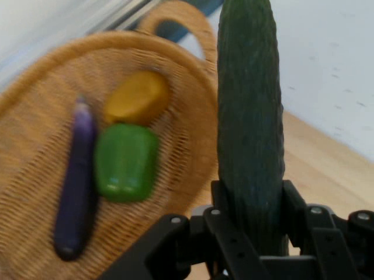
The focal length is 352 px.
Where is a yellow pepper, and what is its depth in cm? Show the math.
Pixel: (137, 96)
Endpoints: (108, 95), (169, 99)
Apparent size = √((169 - 108)² + (99 - 95)²) = 61 px
Physical size ≈ 7.1 cm
Distance = focal length · physical size / apparent size = 352 · 7.1 / 61 = 41.0 cm
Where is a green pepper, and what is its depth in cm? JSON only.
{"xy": [125, 162], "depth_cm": 36.4}
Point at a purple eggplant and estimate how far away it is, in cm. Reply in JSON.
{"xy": [76, 187], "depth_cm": 38.1}
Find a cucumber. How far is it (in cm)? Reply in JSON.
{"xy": [248, 105], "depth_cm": 15.1}
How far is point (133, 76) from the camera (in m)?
0.417
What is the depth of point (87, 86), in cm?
45.0
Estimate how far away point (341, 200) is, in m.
0.416
